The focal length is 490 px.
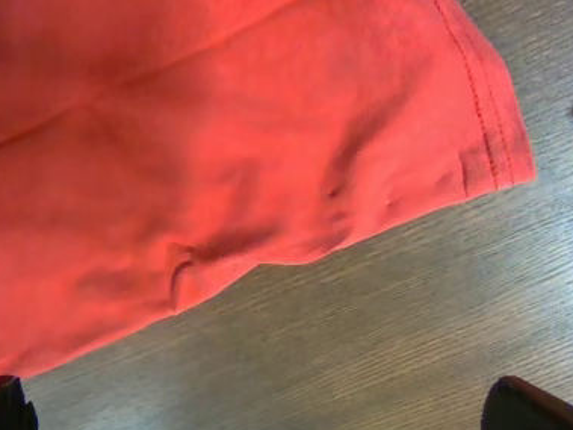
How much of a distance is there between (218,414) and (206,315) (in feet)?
0.20

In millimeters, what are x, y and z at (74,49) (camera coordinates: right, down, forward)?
(-96, -75, 217)

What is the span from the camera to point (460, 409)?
246 millimetres

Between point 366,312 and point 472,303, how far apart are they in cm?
4.8

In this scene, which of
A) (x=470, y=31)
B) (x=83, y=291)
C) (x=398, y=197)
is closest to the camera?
(x=470, y=31)

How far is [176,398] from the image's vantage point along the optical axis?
0.27 metres

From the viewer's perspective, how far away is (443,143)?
0.687ft

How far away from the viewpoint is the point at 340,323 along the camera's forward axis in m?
0.24

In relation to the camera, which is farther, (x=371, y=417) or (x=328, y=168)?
(x=371, y=417)

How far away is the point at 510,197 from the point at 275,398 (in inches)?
5.97

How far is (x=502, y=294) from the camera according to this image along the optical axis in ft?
0.75

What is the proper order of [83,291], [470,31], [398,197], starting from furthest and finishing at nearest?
[83,291] > [398,197] > [470,31]

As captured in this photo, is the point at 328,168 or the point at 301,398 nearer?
the point at 328,168

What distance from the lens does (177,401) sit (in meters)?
0.27

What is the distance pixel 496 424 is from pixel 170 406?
214 mm

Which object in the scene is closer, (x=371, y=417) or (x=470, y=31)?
(x=470, y=31)

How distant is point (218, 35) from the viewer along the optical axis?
0.686 ft

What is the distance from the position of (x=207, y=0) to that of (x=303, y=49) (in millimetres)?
45

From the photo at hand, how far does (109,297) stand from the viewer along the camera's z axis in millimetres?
248

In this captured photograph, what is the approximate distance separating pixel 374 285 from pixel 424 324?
0.100 feet

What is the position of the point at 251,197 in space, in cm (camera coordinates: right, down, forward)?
(-1.6, -0.8, 22.5)

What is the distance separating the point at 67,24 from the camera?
215 millimetres

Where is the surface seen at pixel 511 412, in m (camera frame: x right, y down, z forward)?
(0.040, 0.035, 0.088)
